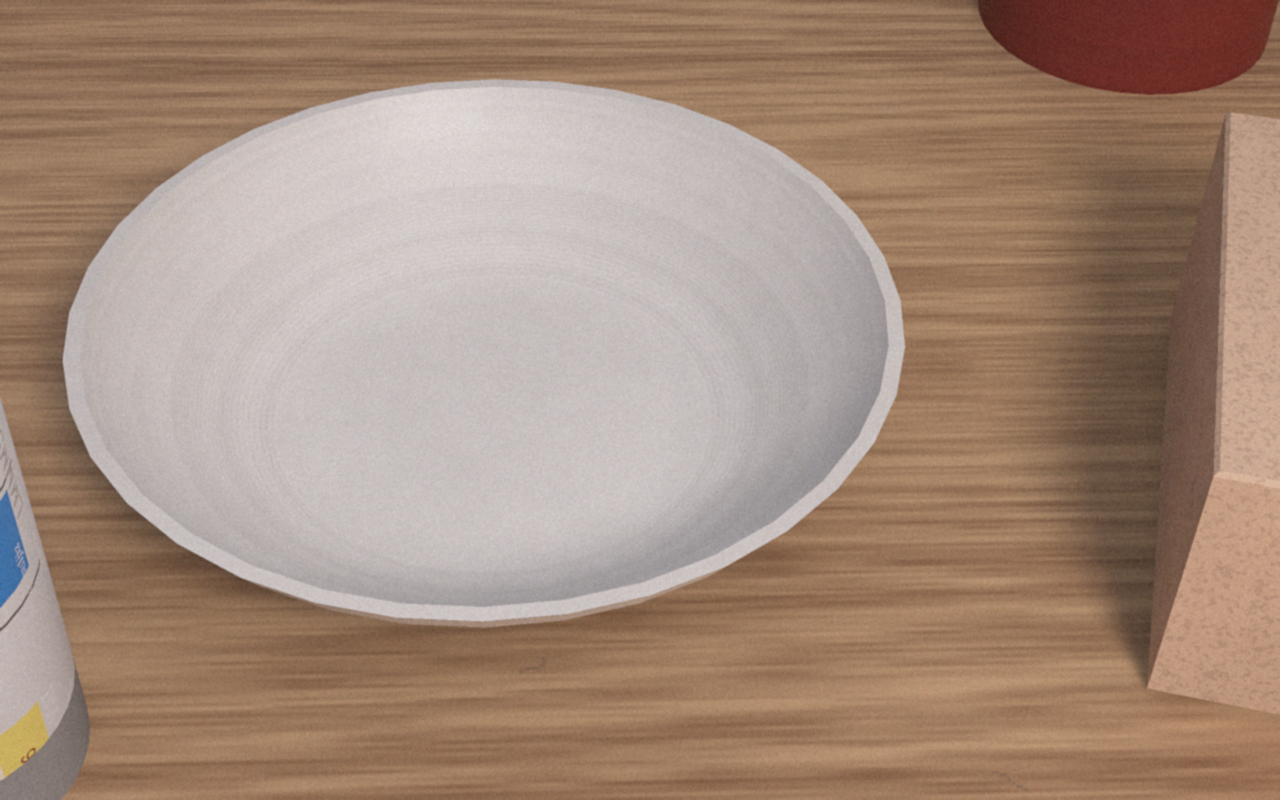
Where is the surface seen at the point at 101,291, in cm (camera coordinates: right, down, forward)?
(-10.3, -2.1, 36.2)

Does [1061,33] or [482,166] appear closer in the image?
[482,166]

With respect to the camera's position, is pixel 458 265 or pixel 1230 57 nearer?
pixel 458 265

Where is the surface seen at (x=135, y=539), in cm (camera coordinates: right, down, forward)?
(-9.5, 2.6, 35.5)

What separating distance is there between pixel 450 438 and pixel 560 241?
0.203ft

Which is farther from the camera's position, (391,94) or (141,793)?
(391,94)

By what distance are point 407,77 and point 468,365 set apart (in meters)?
0.12

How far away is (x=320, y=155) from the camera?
0.41 metres

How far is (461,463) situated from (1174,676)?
13.8cm

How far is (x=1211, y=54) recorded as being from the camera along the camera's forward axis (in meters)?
0.47

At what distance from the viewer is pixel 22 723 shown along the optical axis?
0.965 feet

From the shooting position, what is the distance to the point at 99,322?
0.36 meters

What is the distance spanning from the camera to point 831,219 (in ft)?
1.26

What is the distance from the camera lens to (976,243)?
0.43 metres

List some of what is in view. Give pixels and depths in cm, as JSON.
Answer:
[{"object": "bowl", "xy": [484, 351], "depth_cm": 39.1}]

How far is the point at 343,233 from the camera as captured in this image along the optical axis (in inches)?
15.97

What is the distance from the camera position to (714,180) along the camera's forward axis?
1.327ft
